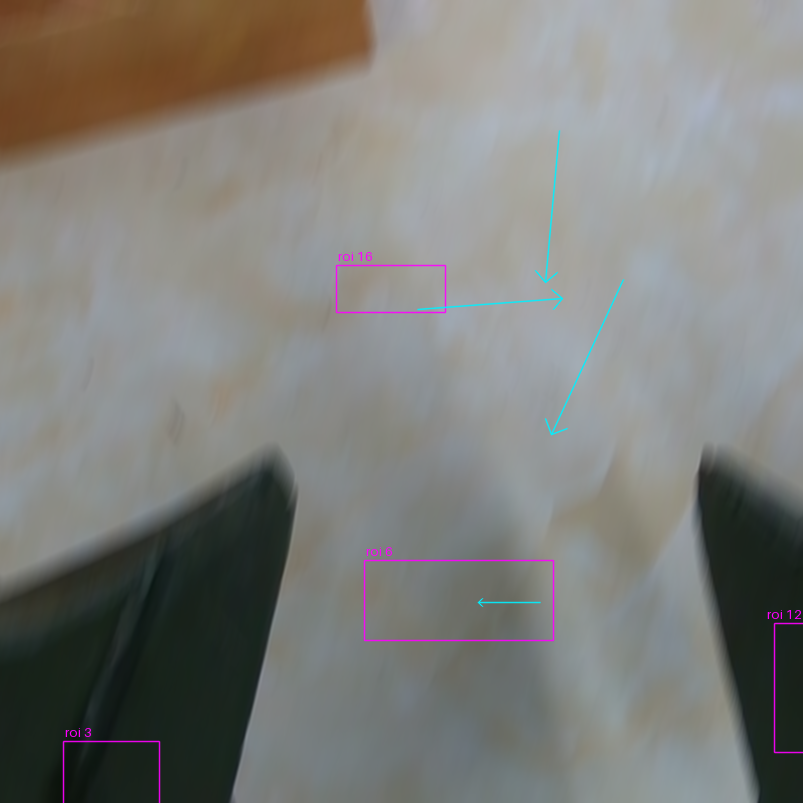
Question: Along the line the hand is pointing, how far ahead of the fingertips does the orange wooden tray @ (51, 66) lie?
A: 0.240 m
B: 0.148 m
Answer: B

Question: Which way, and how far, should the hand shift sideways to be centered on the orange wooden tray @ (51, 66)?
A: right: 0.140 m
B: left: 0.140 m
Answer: B

